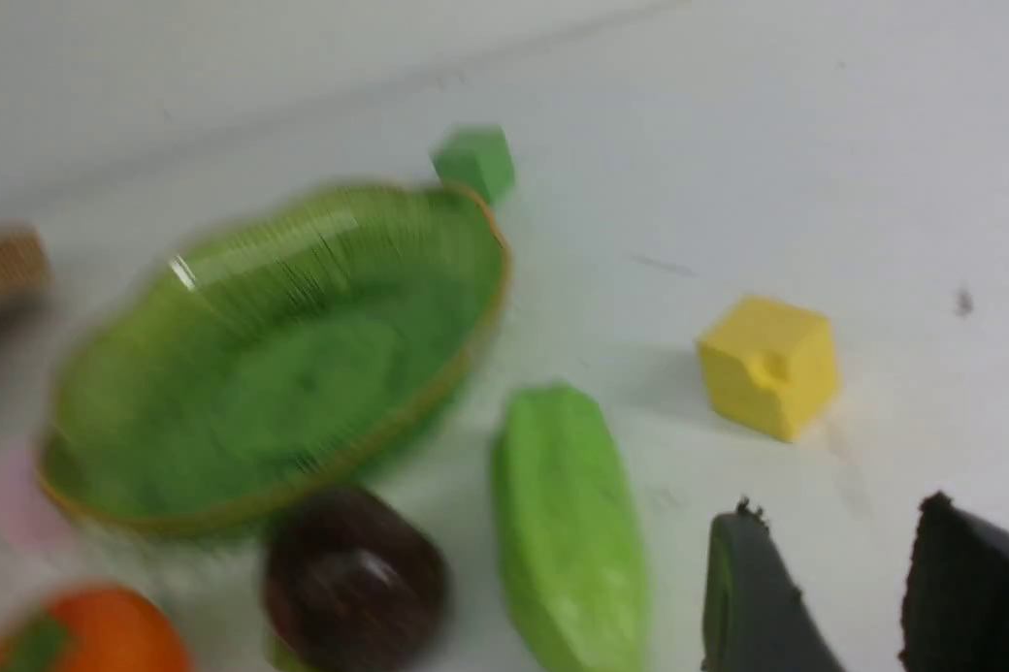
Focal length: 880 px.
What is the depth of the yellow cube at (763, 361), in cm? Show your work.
Real span ≈ 5.6 cm
Edges: (701, 337), (836, 391)
Span in pixels = √((836 − 701)² + (391 − 337)²) = 145 px
Distance = focal length × real span / span in pixels = 880 × 5.6 / 145 = 34.0 cm
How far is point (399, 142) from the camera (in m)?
0.660
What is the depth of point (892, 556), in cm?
27.7
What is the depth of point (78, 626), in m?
0.290
